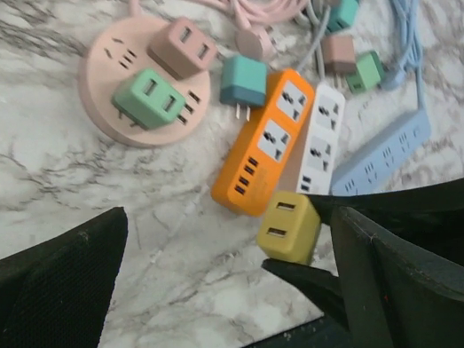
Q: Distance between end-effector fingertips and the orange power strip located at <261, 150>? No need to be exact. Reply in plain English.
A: 238 mm from the fingertips.
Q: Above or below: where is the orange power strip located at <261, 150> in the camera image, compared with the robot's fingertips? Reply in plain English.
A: The orange power strip located at <261, 150> appears above the robot's fingertips in the camera image.
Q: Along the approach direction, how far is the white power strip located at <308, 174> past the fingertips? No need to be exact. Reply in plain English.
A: 181 mm along the approach axis.
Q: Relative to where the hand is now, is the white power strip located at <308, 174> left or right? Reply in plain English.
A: Pretty sure it's right.
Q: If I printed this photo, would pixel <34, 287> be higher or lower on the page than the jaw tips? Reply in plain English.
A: Pixel <34, 287> is lower in the photo.
